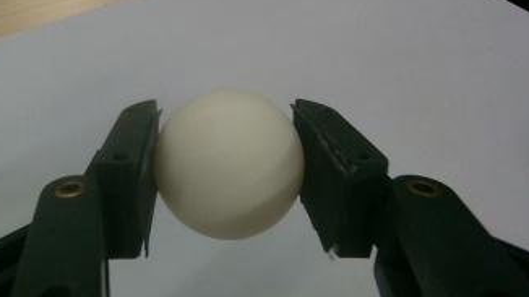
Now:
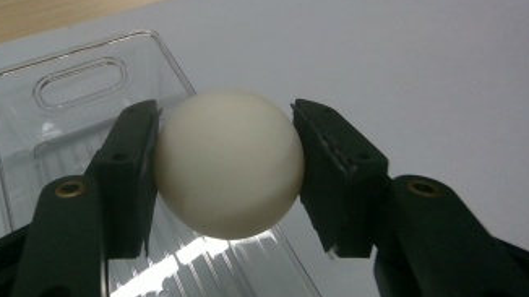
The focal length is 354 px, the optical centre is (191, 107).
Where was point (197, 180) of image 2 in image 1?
moved
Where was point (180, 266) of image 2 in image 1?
out of view
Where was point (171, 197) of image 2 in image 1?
on the gripper
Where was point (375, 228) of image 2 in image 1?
on the gripper
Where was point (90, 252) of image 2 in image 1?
on the gripper
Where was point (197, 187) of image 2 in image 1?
moved
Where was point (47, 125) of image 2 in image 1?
out of view
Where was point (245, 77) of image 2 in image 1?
[65, 141]
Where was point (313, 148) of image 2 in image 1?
on the gripper
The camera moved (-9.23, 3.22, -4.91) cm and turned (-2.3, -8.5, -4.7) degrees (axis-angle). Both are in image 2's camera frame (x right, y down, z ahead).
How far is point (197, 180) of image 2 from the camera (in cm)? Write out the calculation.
Same point in image 1: it moved, so can't triangulate
Depth ≈ 8.2 cm
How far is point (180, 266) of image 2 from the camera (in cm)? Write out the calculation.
Same point in image 1: out of view, so can't triangulate
Depth ≈ 20.3 cm
